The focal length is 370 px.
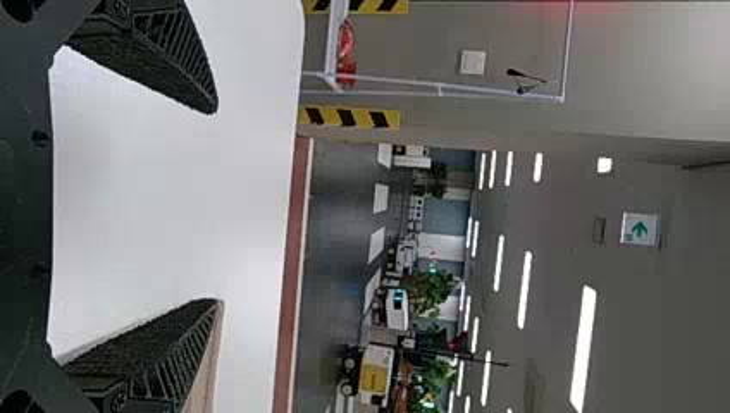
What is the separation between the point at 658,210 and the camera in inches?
109.52

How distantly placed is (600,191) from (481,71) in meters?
2.615

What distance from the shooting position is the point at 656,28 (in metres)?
1.840

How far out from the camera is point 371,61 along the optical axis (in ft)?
6.847

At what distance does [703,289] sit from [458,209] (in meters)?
11.319

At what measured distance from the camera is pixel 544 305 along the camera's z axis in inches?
203.57

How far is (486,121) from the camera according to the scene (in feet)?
6.484

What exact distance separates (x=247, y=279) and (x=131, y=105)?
0.823 ft

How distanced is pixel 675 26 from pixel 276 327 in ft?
7.718

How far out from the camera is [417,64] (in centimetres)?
204.3

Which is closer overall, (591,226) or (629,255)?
(629,255)

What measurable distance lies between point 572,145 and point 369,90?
4.144ft

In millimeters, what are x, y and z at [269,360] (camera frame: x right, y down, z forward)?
(-139, 227, 541)

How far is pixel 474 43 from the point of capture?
1.988 metres

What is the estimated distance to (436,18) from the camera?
202.7 centimetres

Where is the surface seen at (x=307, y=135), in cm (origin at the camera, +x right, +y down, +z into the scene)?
(-42.6, -51.5, 275.0)

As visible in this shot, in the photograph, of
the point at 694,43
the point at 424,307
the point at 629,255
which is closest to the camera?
the point at 694,43

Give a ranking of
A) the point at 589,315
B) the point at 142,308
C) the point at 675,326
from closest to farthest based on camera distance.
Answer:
the point at 142,308, the point at 675,326, the point at 589,315

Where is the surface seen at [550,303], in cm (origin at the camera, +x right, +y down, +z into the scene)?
(248.0, 132.8, 497.5)

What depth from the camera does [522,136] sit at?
6.869 feet

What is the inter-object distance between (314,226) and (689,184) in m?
2.835

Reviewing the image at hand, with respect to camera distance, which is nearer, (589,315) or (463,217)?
(589,315)

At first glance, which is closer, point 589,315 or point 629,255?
point 629,255
